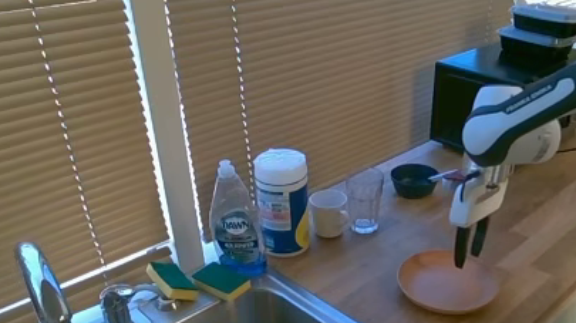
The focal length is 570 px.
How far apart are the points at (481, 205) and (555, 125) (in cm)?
20.0
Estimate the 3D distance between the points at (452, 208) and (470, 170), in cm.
8.5
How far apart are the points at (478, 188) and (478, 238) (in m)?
0.165
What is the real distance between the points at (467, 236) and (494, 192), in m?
0.120
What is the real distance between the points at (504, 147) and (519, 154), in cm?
5.2
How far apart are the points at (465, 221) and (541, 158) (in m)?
0.167
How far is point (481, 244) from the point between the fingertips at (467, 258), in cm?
4.8
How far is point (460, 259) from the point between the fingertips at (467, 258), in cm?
5.0
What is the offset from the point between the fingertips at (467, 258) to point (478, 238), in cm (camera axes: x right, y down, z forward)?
2.8, -4.0, 2.0
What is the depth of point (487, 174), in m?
1.051
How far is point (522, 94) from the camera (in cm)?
86.2
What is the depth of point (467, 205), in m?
1.023
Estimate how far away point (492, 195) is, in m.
1.120
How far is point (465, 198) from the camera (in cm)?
102.4
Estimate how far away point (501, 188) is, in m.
1.154
